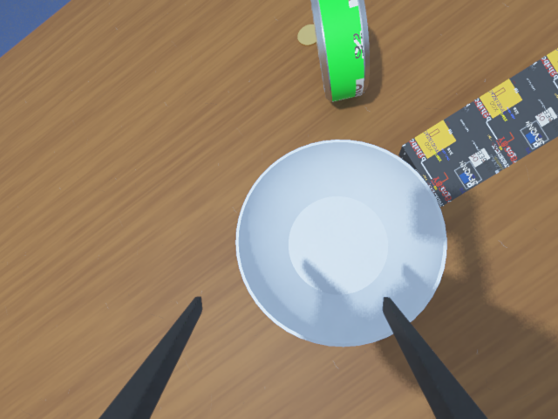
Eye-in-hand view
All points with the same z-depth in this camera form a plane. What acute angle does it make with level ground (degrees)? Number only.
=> 20
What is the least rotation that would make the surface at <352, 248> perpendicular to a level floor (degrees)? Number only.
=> 90
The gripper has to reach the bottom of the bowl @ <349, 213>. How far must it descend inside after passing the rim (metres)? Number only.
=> 0.05
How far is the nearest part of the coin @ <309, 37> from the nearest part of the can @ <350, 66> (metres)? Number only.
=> 0.02
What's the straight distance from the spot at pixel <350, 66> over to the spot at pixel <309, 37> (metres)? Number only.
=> 0.12
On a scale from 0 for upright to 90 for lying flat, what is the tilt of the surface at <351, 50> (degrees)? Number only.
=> 40
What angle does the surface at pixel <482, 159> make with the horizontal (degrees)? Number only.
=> 18
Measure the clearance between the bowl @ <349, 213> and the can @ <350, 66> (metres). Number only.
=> 0.05
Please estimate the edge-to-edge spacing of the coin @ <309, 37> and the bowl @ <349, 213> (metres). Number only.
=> 0.15
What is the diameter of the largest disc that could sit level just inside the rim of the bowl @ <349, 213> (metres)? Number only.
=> 0.13
